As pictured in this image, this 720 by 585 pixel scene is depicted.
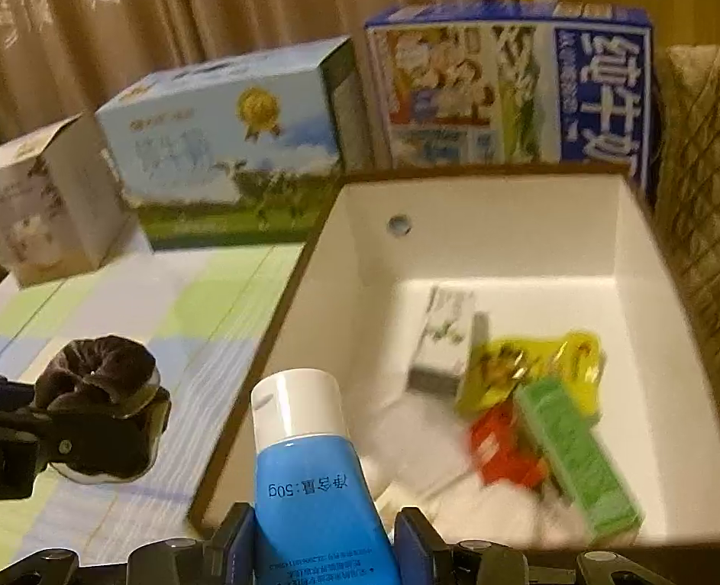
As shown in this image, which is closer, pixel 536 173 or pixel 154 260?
pixel 536 173

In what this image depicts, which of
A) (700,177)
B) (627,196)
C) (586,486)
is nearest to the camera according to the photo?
(586,486)

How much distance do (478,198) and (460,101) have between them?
132mm

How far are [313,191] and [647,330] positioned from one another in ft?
1.182

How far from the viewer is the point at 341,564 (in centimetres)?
11.5

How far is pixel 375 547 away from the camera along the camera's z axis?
12.0 cm

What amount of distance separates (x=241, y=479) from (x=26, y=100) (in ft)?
6.238

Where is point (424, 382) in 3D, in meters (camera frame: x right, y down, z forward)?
(0.043, 0.059, 0.374)

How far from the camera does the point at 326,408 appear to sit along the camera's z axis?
0.483 feet

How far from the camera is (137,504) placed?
0.382 meters

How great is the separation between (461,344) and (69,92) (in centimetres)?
170.5

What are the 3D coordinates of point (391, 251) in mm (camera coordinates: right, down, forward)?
(29, -38, 526)

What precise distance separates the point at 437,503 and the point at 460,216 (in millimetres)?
253

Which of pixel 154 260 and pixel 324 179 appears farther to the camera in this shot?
pixel 154 260

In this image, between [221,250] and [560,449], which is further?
[221,250]

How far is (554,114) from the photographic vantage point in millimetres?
515

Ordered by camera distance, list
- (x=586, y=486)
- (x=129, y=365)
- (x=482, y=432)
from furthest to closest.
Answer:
(x=482, y=432) → (x=586, y=486) → (x=129, y=365)

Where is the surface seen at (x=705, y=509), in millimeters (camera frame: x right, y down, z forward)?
(175, 100, 233)

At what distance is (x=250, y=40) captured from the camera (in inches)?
57.95

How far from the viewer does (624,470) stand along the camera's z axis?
1.106ft

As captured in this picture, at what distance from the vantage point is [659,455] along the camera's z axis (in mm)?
330

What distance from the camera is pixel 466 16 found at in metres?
0.492

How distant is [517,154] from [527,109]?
52mm
